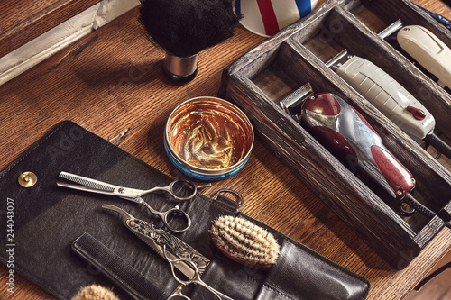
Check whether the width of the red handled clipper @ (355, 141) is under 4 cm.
No.
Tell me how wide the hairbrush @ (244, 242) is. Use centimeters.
Just about 4.4 cm.
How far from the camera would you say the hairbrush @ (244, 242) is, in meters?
Its depth is about 0.768 m.
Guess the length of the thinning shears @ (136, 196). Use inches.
Best guess, 5.9 in.
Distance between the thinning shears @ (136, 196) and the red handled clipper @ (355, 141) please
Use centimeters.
I get 25.5 cm.
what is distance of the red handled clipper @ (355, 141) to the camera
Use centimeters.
It's about 82.4 cm away.
